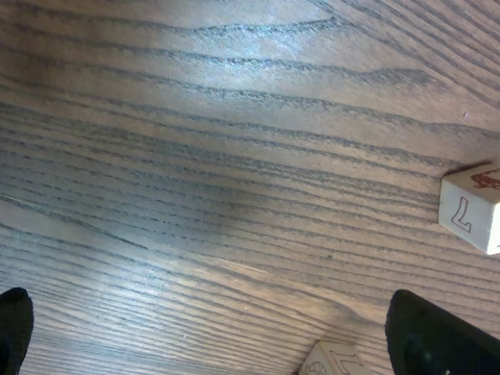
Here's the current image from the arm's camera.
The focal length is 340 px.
Along the line the hand is pointing, how far ahead of the fingertips does the pale block at 489,193 lie?
Answer:
6.5 cm
In the gripper's own coordinates, how far up or down is the pale block at 489,193 from its approach axis?
Answer:
up by 0.3 cm
The pale block at 489,193, left or right of the fingertips, and how much?
Answer:
right by 13.0 cm
